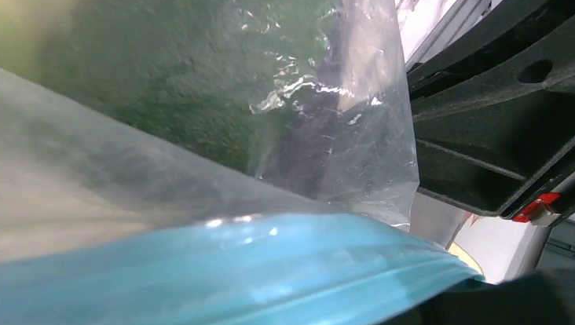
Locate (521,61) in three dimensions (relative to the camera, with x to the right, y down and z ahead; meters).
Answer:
(0.077, -0.033, 0.114)

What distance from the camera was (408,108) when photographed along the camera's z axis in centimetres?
13.2

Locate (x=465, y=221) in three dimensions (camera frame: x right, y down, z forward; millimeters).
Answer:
(440, 147, 848)

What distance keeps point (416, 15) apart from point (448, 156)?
0.31m

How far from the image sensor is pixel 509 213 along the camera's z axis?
0.14 meters

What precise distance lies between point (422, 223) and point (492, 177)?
519 mm

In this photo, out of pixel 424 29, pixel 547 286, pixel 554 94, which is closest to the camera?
pixel 547 286

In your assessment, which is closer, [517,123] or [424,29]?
[517,123]

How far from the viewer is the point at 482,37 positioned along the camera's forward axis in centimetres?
12.7

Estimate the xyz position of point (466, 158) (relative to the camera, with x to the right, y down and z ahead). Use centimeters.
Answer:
(7.1, -0.1, 13.7)

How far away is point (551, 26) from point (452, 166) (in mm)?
60

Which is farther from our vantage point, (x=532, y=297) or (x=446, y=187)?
(x=446, y=187)

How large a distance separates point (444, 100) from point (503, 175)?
45 mm

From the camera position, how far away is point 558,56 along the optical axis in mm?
106

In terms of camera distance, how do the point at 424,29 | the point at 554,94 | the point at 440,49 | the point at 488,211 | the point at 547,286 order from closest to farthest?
the point at 547,286 → the point at 554,94 → the point at 488,211 → the point at 424,29 → the point at 440,49

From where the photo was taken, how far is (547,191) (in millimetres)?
133

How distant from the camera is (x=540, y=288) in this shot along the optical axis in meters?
0.04

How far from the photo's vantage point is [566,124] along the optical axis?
119 mm

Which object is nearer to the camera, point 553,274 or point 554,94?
point 553,274

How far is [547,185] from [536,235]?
243.7cm

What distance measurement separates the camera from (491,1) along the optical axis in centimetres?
55.3

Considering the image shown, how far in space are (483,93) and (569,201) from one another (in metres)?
0.06

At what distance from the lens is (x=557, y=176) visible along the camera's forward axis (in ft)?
0.41
